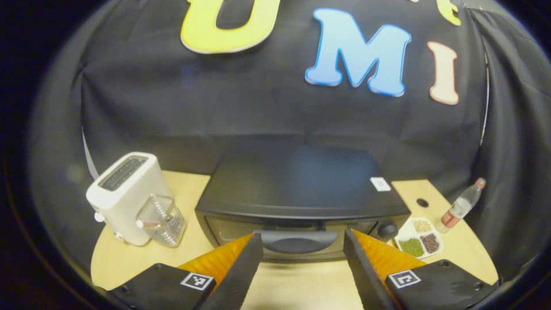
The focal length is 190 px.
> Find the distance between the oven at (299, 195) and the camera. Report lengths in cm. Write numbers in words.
Twenty-seven centimetres.
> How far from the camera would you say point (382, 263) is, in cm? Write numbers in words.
Eight centimetres.
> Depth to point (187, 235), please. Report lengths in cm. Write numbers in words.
Thirty-seven centimetres.
